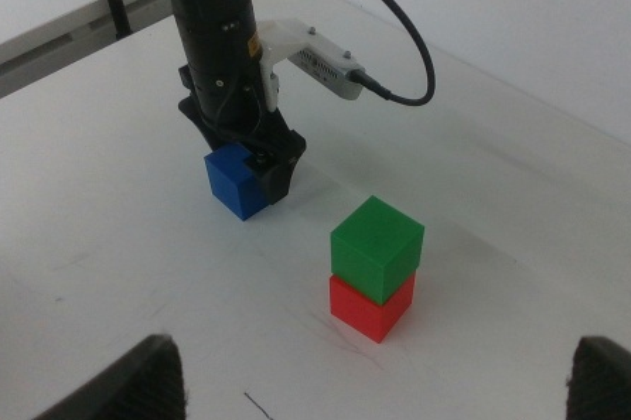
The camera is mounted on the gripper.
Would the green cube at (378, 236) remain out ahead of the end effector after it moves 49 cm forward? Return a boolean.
false
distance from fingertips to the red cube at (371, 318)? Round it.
38 cm
